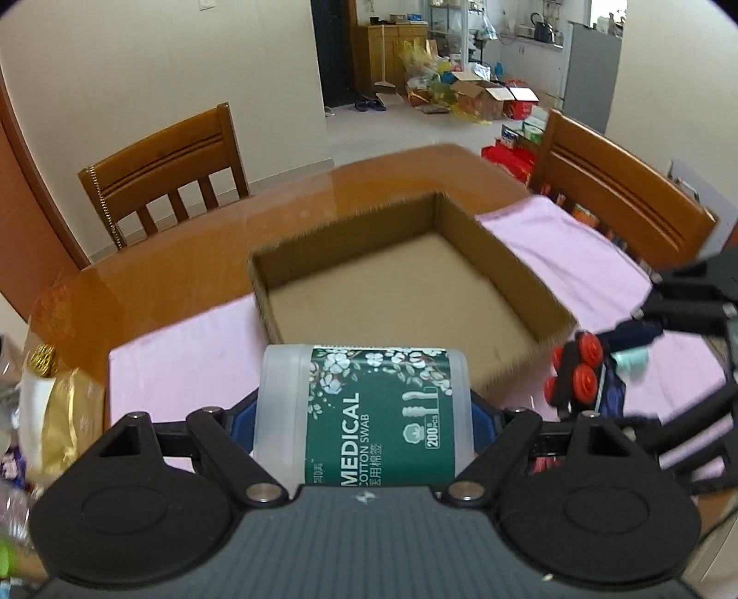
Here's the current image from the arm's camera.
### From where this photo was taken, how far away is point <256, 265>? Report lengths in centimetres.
Close to 36.8 centimeters.

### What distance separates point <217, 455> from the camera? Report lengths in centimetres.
I'd estimate 7.1 centimeters.

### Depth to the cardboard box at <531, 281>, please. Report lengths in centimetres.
It's about 30.7 centimeters away.

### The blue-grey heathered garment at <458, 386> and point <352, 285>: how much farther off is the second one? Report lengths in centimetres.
The camera can't see the blue-grey heathered garment from here.

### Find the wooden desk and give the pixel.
<294, 207>

